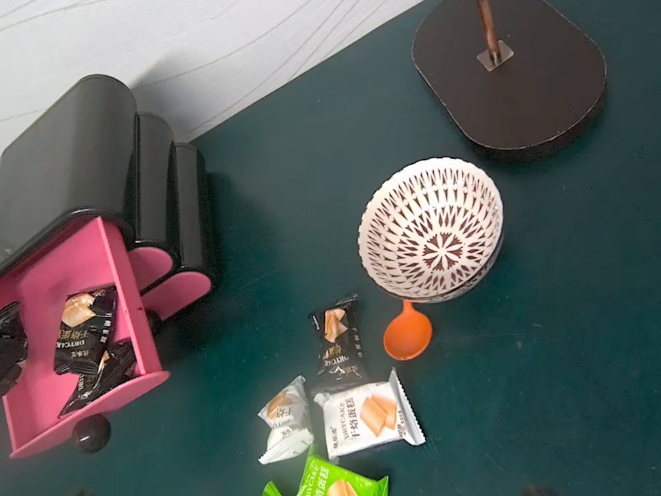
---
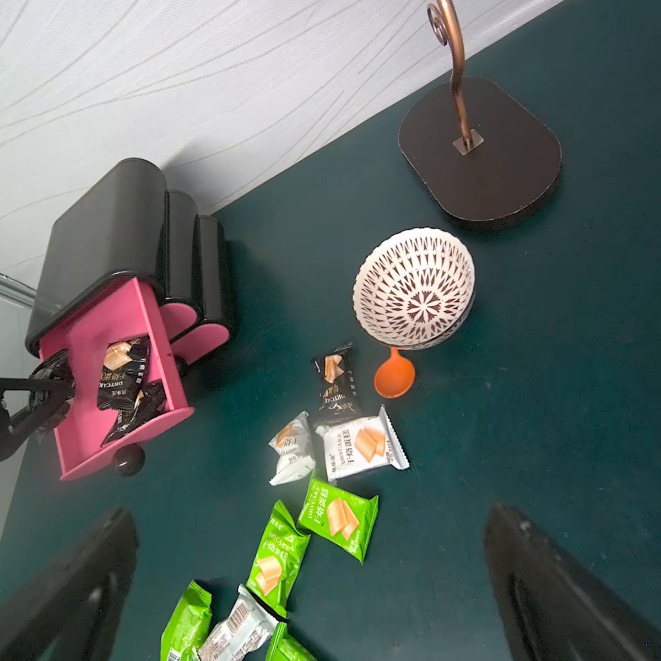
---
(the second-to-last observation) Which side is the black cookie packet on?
left
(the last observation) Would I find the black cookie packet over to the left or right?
left
